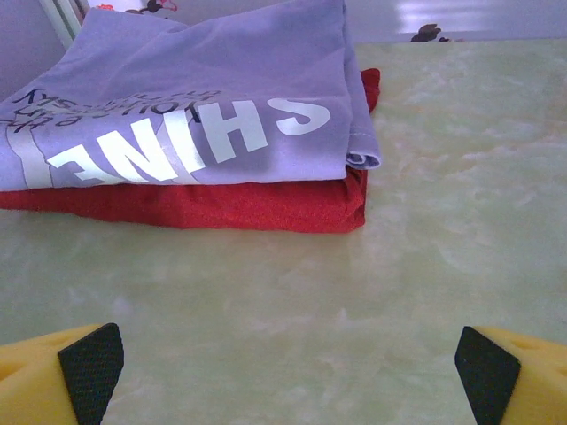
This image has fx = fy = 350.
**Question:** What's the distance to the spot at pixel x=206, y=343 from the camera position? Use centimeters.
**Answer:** 16.8

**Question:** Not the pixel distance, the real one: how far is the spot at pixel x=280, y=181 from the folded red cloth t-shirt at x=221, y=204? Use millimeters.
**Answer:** 37

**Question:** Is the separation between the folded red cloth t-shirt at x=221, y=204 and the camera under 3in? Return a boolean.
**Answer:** False

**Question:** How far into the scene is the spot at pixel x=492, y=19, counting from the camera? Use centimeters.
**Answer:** 37.4

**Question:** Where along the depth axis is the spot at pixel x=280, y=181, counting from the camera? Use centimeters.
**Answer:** 17.8

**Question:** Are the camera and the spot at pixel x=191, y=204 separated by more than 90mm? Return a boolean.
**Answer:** True

